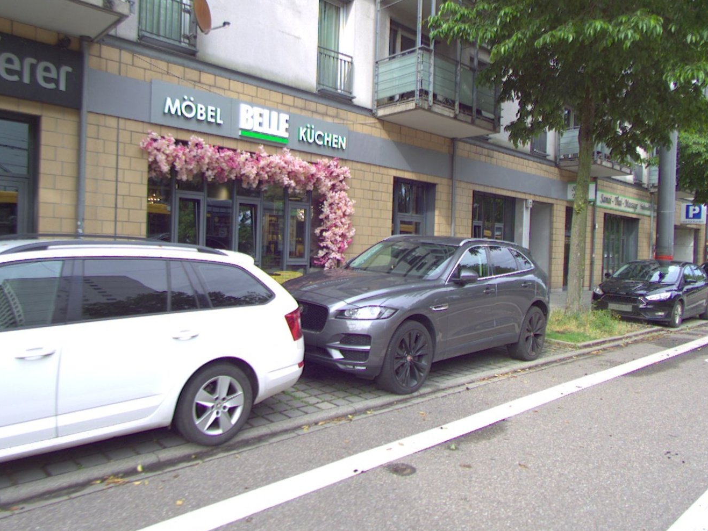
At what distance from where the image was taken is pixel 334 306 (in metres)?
5.46

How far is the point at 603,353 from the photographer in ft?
28.7

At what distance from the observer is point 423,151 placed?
530 inches

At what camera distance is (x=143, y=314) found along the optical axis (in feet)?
13.8

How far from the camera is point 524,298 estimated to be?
745cm

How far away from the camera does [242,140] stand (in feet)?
31.8

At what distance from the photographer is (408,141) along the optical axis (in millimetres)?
13116

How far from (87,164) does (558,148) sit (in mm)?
15776

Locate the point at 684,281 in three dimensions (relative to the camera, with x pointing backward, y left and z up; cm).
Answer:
(-1309, -762, -35)

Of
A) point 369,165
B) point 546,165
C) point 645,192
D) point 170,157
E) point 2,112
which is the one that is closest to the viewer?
point 2,112

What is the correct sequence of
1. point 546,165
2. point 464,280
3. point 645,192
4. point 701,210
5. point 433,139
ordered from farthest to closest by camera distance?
point 701,210 → point 645,192 → point 546,165 → point 433,139 → point 464,280

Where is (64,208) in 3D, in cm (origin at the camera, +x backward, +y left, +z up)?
(-758, 430, 81)

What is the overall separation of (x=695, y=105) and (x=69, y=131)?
36.4ft

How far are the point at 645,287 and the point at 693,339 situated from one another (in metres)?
2.10

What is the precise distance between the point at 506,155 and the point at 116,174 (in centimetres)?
1179

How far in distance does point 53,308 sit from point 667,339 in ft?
35.2

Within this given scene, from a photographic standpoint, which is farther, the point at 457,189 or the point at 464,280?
the point at 457,189

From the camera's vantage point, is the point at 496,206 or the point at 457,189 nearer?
the point at 457,189

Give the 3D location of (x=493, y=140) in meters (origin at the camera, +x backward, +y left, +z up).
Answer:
(-16.01, -4.05, 3.56)

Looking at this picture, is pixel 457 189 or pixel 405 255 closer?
pixel 405 255

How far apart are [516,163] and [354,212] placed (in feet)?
23.6

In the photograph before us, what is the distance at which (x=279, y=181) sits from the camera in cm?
1073

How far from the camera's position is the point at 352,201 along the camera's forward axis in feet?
37.2
